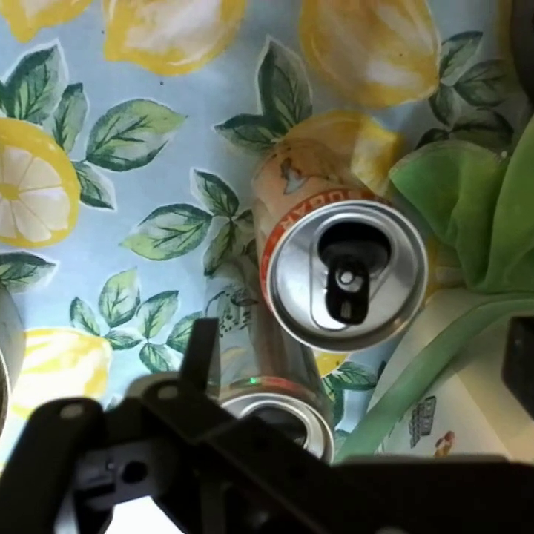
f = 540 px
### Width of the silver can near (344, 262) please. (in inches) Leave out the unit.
2.1

